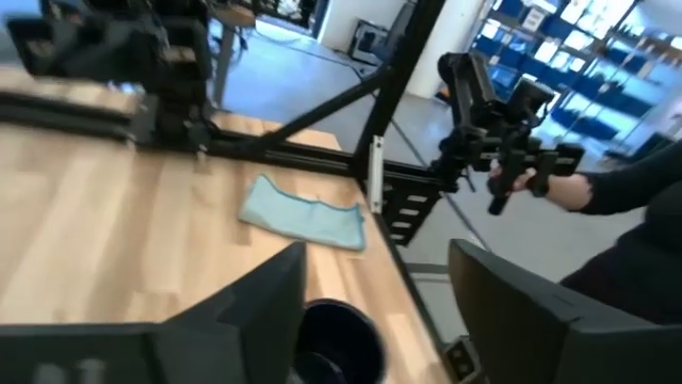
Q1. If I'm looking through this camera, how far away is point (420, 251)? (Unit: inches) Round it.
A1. 90 inches from the camera.

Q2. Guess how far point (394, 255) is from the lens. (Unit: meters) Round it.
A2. Roughly 0.61 meters from the viewpoint.

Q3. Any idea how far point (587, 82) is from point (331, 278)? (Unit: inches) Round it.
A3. Around 215 inches.

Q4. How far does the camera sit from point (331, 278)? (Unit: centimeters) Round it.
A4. About 51 centimeters.

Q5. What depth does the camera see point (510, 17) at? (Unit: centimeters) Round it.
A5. Around 429 centimeters.

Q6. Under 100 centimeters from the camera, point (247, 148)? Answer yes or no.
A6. yes

